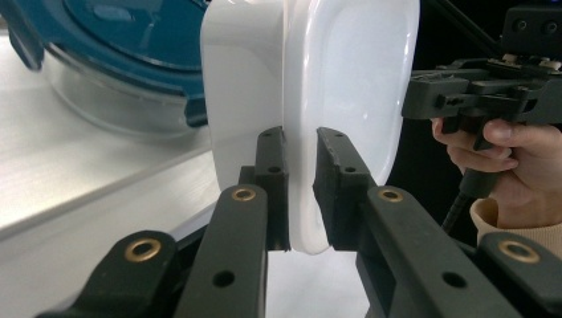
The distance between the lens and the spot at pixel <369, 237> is 0.077m.
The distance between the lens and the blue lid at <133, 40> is 0.178m.
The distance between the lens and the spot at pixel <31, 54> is 0.150m.
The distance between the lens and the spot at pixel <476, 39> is 1.019m.
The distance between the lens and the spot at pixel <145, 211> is 0.218m.
